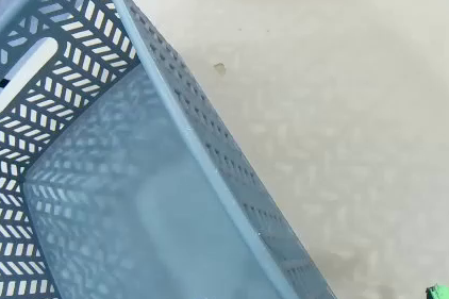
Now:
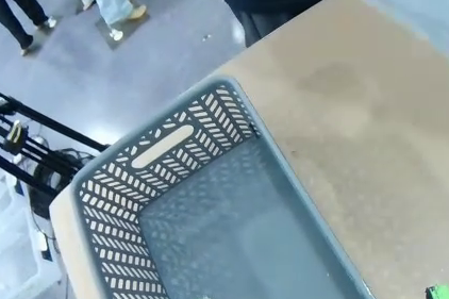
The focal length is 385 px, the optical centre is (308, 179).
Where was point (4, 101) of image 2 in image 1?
out of view
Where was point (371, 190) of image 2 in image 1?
[345, 121]
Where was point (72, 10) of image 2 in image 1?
out of view
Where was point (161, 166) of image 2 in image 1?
[27, 107]
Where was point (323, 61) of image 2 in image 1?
out of view
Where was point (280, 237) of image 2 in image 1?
[198, 204]
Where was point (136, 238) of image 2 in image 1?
[15, 215]
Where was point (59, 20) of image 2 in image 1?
out of view
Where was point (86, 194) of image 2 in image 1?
out of view
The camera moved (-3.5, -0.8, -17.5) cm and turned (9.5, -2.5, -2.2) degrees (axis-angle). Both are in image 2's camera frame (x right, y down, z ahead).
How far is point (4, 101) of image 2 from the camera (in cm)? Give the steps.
Match in image 1: out of view, so can't triangulate
Depth ≈ 95.0 cm
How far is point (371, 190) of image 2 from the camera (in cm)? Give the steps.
Match in image 1: (345, 121)
Lens distortion: small
With the camera's turn undone = (345, 121) rotated by (-9.5, 2.5, 2.2) degrees = (363, 187)
Parallax in x = 363 − 371 = -8 px, too small to triangulate
Depth ≈ 43.6 cm
